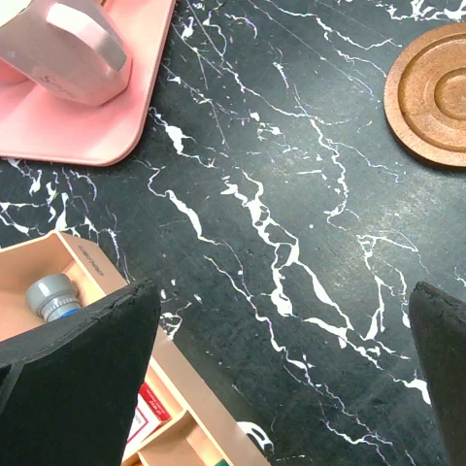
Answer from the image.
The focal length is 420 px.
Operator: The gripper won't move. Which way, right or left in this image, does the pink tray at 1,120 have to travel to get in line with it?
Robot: right
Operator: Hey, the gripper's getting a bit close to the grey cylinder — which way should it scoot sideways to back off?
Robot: right
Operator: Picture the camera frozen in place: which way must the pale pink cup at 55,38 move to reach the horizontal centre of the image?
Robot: right
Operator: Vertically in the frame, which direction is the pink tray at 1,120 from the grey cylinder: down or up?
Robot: up
